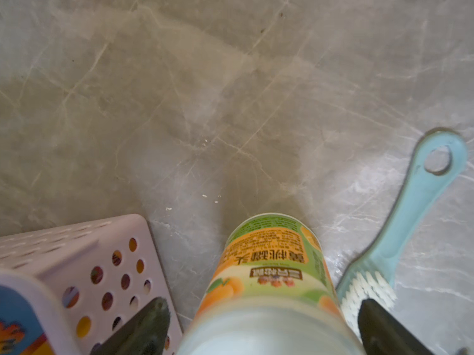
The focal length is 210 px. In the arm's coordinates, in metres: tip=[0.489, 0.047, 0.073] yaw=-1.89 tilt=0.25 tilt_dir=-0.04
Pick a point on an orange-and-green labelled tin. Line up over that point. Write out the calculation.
Orange-and-green labelled tin: pixel (264, 260)
Where the gripper would land: (260, 309)
Offset right in the image ≈ 0.002 m
Offset up in the image ≈ 0.019 m
Image right, in the arm's axes = (cos(yaw), sin(yaw)) = (cos(-1.89), sin(-1.89)) = (-0.314, -0.949)
Image up, in the arm's axes = (-sin(yaw), cos(yaw)) = (0.949, -0.314)
Move = offset right × image right + offset up × image up = 0.002 × (-0.314, -0.949) + 0.019 × (0.949, -0.314) = (0.017, -0.008) m
New position = tip + move = (0.489, 0.047) + (0.017, -0.008) = (0.506, 0.039) m
Distance to move = √(0.017² + (-0.008)²) = 0.019 m
Lined up to begin with (within 0.02 m)? 0.019 < 0.02, so yes
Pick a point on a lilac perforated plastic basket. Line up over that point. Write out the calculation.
Lilac perforated plastic basket: pixel (107, 247)
Where the gripper would land: (260, 309)
Offset right in the image ≈ -0.087 m
Offset up in the image ≈ 0.014 m
Image right, in the arm's axes = (cos(yaw), sin(yaw)) = (cos(-1.89), sin(-1.89)) = (-0.314, -0.949)
Image up, in the arm's axes = (-sin(yaw), cos(yaw)) = (0.949, -0.314)
Move = offset right × image right + offset up × image up = -0.087 × (-0.314, -0.949) + 0.014 × (0.949, -0.314) = (0.041, 0.078) m
New position = tip + move = (0.489, 0.047) + (0.041, 0.078) = (0.530, 0.125) m
Distance to move = √(0.041² + 0.078²) = 0.088 m
Lined up to begin with (within 0.02 m)? 0.088 ≥ 0.02, so no
